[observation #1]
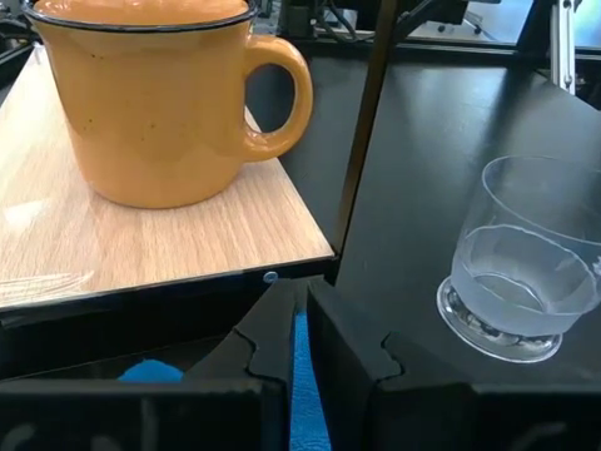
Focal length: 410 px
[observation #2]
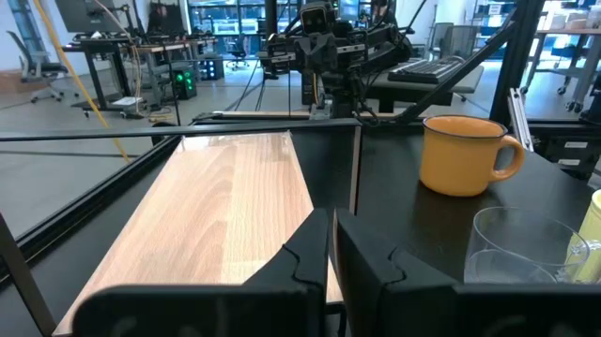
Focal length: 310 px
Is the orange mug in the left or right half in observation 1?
Left.
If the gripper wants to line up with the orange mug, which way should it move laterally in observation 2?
Right.
